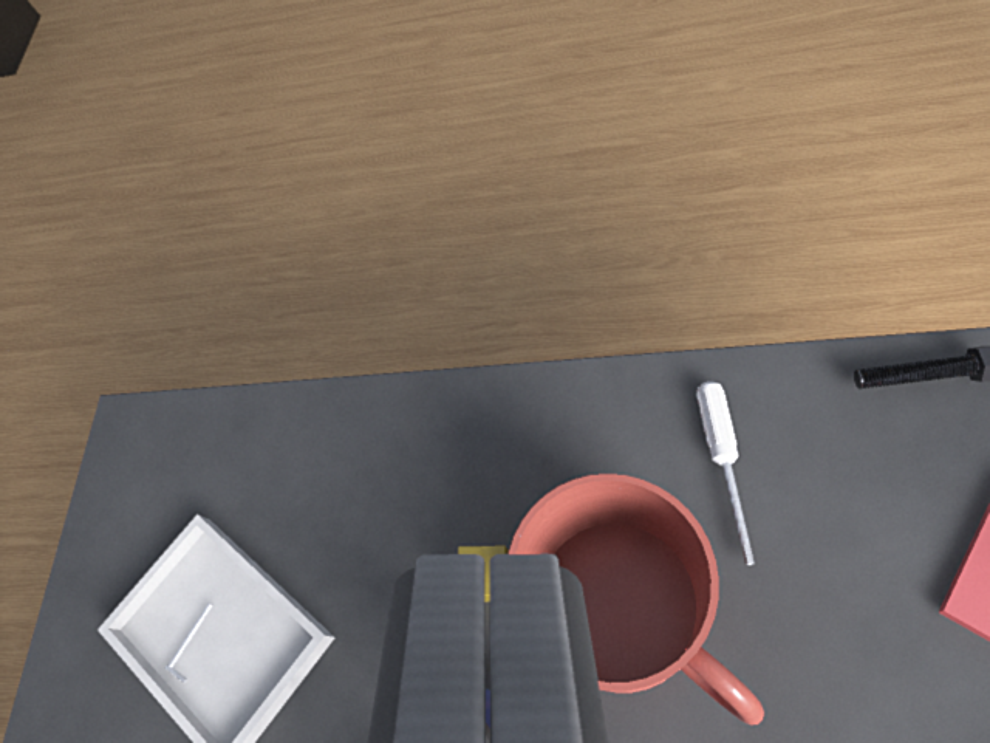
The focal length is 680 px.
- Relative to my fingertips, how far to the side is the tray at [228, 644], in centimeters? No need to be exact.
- 15 cm to the left
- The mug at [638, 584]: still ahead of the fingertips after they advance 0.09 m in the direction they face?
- yep
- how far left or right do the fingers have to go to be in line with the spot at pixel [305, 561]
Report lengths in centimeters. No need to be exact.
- 11 cm to the left
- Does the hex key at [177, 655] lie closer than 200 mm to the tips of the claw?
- nope
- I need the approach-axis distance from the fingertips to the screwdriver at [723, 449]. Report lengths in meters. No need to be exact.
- 0.25 m
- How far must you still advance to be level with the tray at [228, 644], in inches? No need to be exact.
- 9 in
